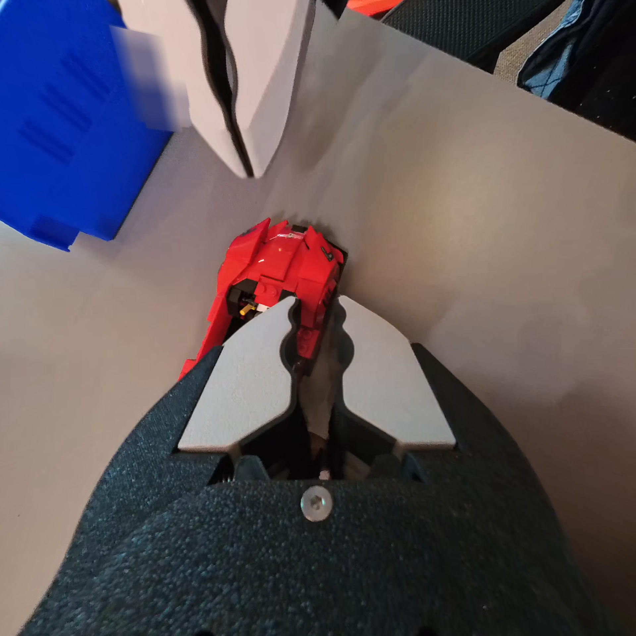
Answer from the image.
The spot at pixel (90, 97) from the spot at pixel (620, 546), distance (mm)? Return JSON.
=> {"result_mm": 366}
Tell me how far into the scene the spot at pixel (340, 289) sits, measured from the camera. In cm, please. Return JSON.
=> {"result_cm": 16.8}
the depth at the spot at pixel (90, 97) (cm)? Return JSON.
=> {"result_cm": 16.6}
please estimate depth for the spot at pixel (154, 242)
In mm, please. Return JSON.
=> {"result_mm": 211}
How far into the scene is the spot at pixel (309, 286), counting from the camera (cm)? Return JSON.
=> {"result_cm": 14.5}
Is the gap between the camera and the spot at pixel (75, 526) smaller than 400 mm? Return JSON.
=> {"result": true}
